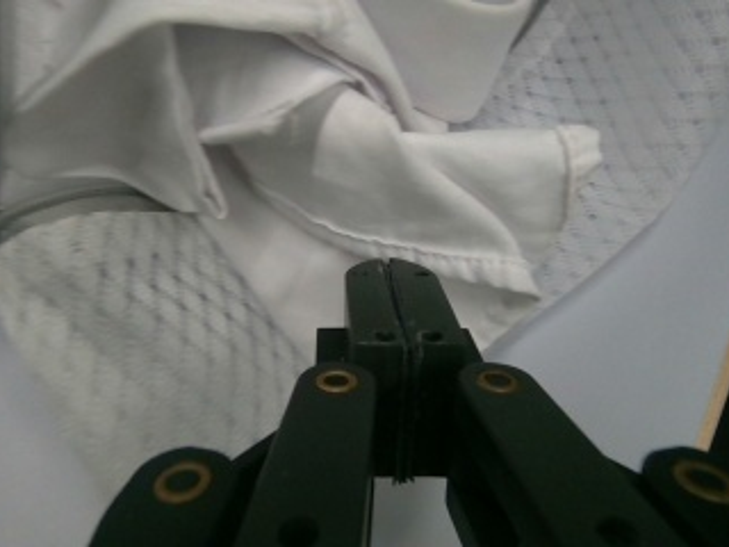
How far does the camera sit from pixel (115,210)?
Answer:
About 0.104 m from the camera.
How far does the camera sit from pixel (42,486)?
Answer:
About 0.102 m from the camera.
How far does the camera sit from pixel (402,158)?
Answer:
About 0.102 m from the camera.
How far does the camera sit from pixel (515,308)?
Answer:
About 0.112 m from the camera.
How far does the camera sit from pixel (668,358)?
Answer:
About 0.133 m from the camera.
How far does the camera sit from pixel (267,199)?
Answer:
About 0.119 m from the camera.
